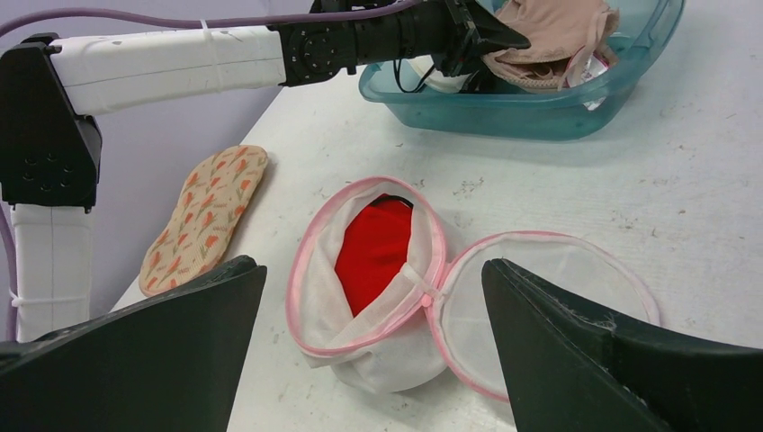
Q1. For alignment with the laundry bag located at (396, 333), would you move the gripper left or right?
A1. right

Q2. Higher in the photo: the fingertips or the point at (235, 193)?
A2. the point at (235, 193)

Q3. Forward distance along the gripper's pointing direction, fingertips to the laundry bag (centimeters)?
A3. 5.0 cm

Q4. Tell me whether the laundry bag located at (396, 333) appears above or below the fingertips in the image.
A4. below

